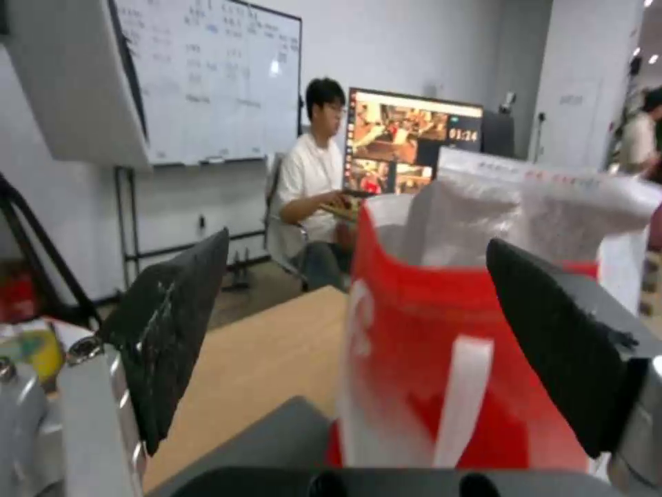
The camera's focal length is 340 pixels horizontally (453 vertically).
- Please report the distance between the lens and the spot at 467,39.
- roughly 4.92m
- Looking at this photo, would you say the spot at 377,137 is nearer to the camera than the spot at 474,341?
- no
- What depth does the camera see the spot at 354,174 at?
- roughly 1.54m
- Which is closer: the spot at 30,195, the spot at 349,62?
- the spot at 30,195
